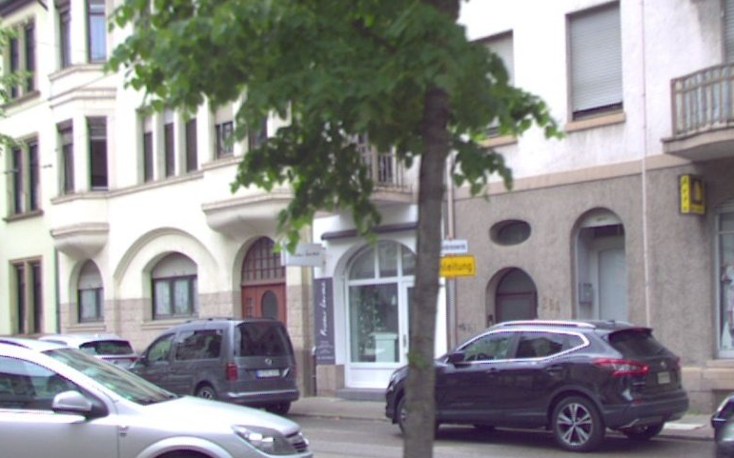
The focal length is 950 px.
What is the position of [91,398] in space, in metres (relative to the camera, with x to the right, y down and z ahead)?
(-1.85, 1.12, 6.40)

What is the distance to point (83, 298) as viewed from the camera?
2878 cm

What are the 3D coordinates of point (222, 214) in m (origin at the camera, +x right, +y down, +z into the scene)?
(-3.38, -0.29, 22.57)

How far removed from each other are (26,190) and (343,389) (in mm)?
15711

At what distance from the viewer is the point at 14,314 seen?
31.6m

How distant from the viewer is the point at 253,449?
6.42 meters

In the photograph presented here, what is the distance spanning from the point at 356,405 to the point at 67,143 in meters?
14.0

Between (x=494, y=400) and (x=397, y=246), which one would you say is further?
(x=397, y=246)

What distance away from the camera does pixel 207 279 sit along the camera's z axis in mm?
24042

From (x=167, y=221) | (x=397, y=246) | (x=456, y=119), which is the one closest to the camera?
(x=456, y=119)

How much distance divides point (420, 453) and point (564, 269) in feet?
20.3

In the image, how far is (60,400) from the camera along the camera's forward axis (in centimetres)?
622

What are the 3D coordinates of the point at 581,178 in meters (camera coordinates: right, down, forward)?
(3.77, -0.84, 16.67)

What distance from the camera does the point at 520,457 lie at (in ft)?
35.4

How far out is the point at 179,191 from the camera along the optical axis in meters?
24.7

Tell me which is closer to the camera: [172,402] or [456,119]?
[456,119]

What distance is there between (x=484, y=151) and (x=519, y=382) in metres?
7.67

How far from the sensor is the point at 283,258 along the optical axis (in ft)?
71.6

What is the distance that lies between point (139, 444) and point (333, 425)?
9.40 metres

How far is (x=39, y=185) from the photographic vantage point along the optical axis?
99.6ft

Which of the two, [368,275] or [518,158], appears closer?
[518,158]

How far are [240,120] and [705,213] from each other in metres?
12.4

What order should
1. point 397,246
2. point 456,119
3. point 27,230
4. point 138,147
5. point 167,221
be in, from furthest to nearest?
point 27,230, point 138,147, point 167,221, point 397,246, point 456,119
